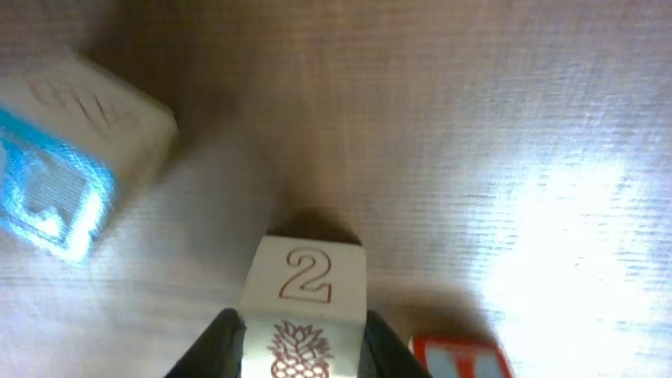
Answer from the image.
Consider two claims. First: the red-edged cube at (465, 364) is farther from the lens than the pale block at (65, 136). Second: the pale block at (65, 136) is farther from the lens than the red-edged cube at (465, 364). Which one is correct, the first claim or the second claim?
the first claim
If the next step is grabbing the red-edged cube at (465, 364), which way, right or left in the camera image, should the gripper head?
right
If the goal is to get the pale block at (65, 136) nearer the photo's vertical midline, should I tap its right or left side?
left
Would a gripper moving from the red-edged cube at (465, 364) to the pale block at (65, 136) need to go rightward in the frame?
no
